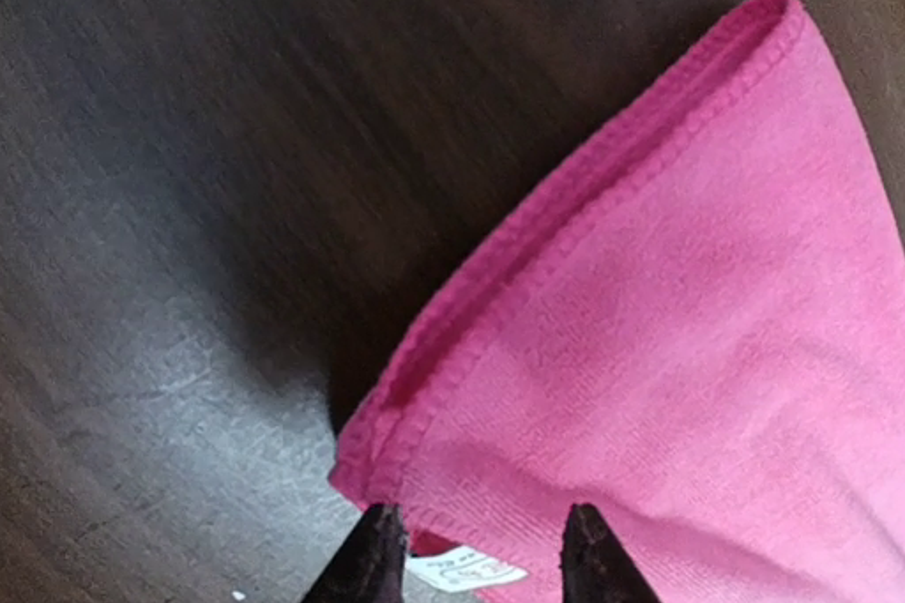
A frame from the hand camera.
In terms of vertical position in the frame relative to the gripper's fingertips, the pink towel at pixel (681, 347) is further up.
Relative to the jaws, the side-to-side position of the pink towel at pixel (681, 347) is 0.04 metres right.
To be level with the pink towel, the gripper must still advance 0.04 metres.
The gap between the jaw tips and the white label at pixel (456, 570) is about 0.04 metres.
